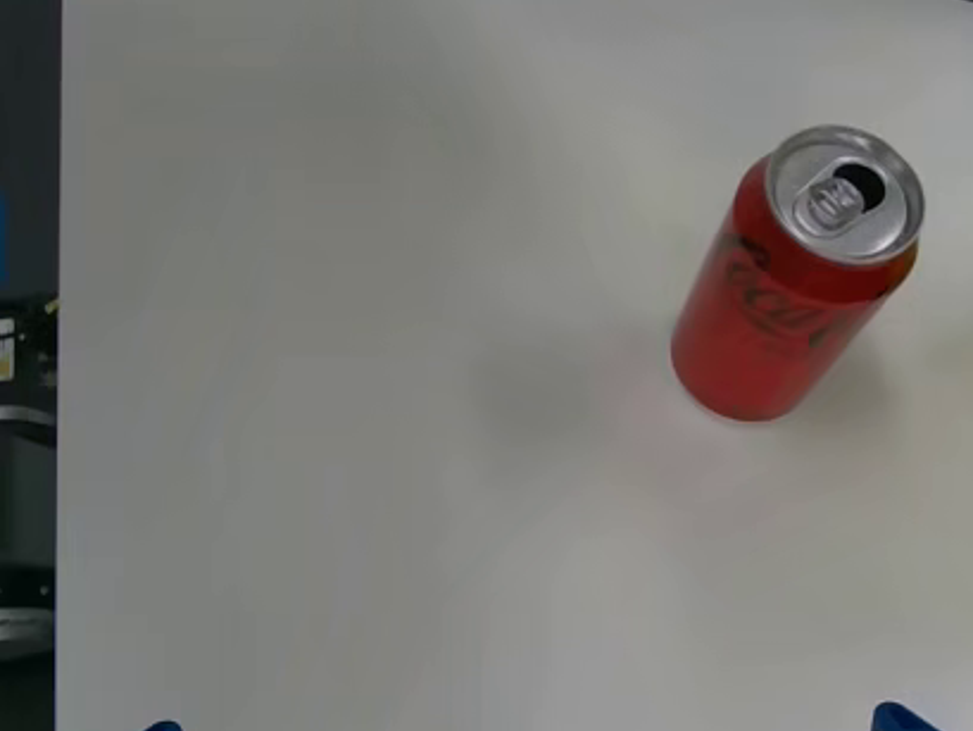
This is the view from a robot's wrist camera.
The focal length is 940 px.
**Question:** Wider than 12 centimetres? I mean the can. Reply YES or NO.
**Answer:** NO

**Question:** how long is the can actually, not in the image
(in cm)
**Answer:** about 12.6 centimetres

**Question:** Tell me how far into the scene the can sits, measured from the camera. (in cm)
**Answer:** about 30.8 centimetres

